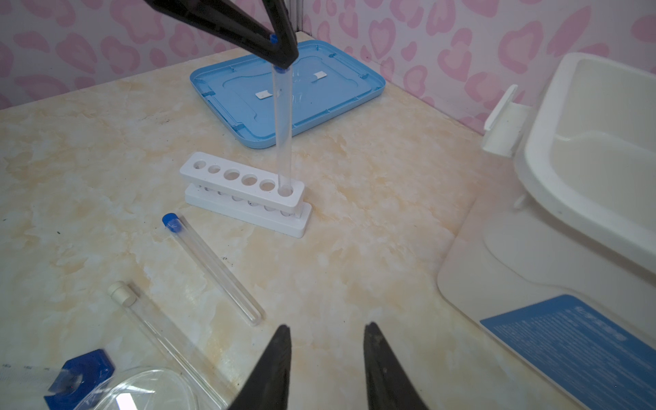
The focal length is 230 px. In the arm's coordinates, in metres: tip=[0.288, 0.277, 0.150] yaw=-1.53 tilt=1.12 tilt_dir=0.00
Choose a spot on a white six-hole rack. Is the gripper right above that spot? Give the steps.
White six-hole rack: at (231, 188)
Where the gripper would land: (312, 367)
Error right in the picture ≈ -0.095 m
Error up in the picture ≈ 0.151 m
Picture right, in the arm's axes = (cos(yaw), sin(yaw)) = (cos(-1.53), sin(-1.53)) = (0.041, -0.999)
Picture up, in the arm's axes = (-sin(yaw), cos(yaw)) = (0.999, 0.041)
Move = error right × picture right + error up × picture up = -0.095 × (0.041, -0.999) + 0.151 × (0.999, 0.041) = (0.147, 0.101) m
Goal = tip + move = (0.288, 0.277) + (0.147, 0.101) = (0.435, 0.378) m
Distance to move = √(0.147² + 0.101²) = 0.178 m
Lined up (within 0.02 m)? 0.178 ≥ 0.02, so no
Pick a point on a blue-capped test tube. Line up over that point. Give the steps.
Blue-capped test tube: at (183, 232)
Where the gripper would land: (312, 367)
Error right in the picture ≈ -0.155 m
Error up in the picture ≈ 0.125 m
Picture right, in the arm's axes = (cos(yaw), sin(yaw)) = (cos(-1.53), sin(-1.53)) = (0.041, -0.999)
Picture up, in the arm's axes = (-sin(yaw), cos(yaw)) = (0.999, 0.041)
Move = error right × picture right + error up × picture up = -0.155 × (0.041, -0.999) + 0.125 × (0.999, 0.041) = (0.119, 0.160) m
Goal = tip + move = (0.288, 0.277) + (0.119, 0.160) = (0.407, 0.437) m
Distance to move = √(0.119² + 0.160²) = 0.199 m
Lined up before the move (within 0.02 m)? 0.199 ≥ 0.02, so no
